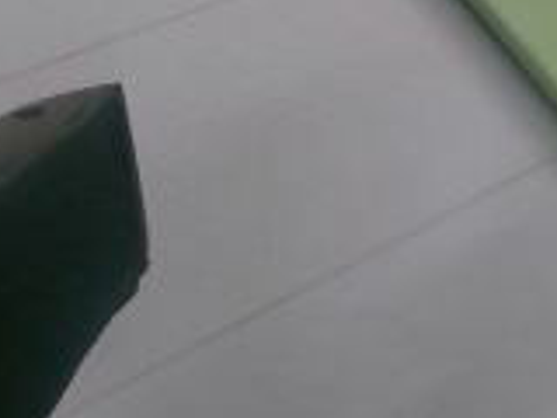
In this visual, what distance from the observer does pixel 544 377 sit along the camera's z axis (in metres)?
0.175

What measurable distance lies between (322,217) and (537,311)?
0.061 meters

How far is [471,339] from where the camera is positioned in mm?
181

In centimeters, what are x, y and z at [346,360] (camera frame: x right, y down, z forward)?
(1.7, 3.6, 18.3)

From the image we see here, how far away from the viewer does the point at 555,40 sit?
21.4cm

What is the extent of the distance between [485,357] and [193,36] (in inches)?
4.95

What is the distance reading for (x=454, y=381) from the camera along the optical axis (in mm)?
177

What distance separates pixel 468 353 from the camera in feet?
0.591

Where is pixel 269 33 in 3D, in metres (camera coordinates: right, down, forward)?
(-0.002, -0.052, 0.231)

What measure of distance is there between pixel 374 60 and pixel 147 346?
100 mm

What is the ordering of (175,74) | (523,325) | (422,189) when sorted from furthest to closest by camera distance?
(175,74), (422,189), (523,325)

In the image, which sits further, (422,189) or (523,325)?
(422,189)

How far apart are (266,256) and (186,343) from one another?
0.028 meters

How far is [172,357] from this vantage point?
0.189 meters

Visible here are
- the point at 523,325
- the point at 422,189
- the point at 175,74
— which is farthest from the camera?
the point at 175,74

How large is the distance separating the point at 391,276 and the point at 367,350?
2.0 cm

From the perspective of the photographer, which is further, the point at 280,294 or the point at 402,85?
the point at 402,85

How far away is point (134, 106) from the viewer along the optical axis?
8.77 inches

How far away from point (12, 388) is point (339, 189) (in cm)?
13.7

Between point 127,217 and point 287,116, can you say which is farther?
point 287,116

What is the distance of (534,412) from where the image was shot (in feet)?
0.562

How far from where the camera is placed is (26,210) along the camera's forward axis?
75mm

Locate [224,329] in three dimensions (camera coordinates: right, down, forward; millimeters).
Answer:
(-12, 29, 191)
